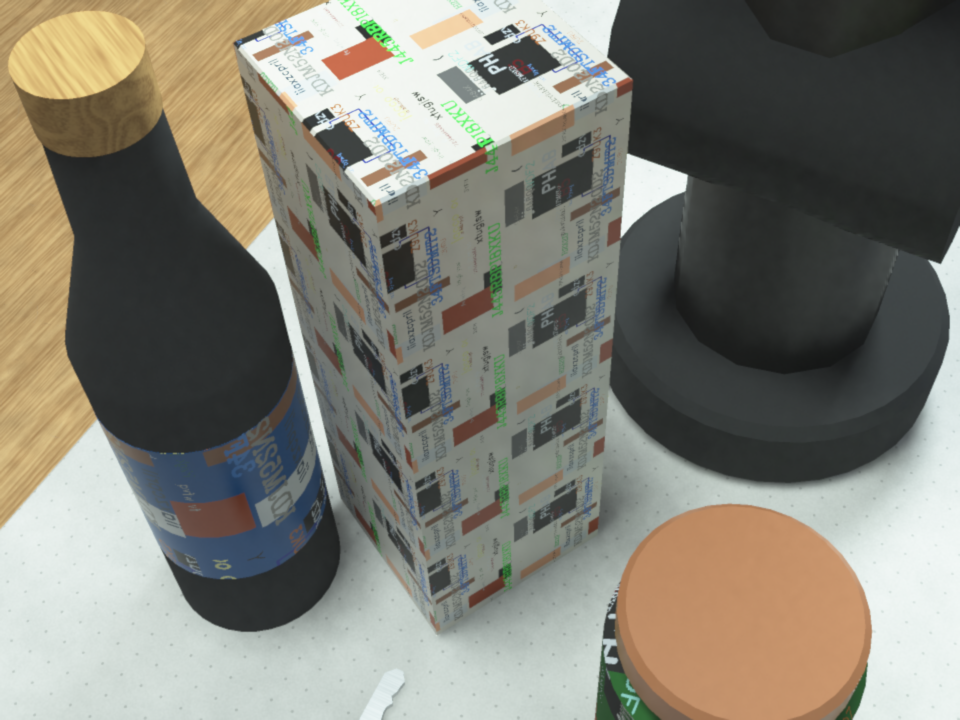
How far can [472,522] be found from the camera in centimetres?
39.9

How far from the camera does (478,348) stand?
33.3 cm

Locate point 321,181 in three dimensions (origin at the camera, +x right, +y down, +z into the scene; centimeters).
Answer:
(-3.7, -4.2, 29.8)

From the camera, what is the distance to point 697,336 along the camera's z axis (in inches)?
18.57

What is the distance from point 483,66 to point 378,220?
1.96 inches

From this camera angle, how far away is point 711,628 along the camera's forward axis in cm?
30.0

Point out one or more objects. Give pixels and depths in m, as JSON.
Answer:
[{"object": "box", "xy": [450, 272], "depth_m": 0.303}]

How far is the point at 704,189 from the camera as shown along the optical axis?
16.64 inches

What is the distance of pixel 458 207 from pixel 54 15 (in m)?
1.620

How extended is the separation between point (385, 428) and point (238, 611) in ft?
0.371

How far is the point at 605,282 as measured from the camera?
347 mm

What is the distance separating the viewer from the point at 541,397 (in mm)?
370

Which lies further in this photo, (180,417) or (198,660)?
(198,660)

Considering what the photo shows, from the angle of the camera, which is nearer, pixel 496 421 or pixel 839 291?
pixel 496 421

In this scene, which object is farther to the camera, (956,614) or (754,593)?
(956,614)

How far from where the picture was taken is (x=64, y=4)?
1751 millimetres

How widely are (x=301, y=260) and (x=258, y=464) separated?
0.209ft

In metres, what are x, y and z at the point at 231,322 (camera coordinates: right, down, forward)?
(-0.066, -0.010, 0.334)
